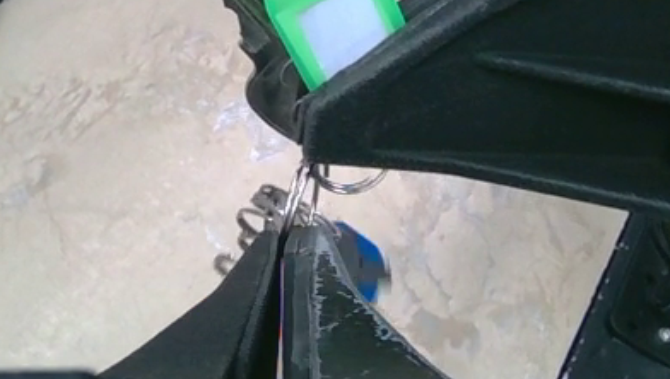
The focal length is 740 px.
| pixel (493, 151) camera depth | 6 in |
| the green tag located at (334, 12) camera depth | 5 in |
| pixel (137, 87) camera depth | 21 in |
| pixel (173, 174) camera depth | 20 in |
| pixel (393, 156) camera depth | 6 in |
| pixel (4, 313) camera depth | 18 in |
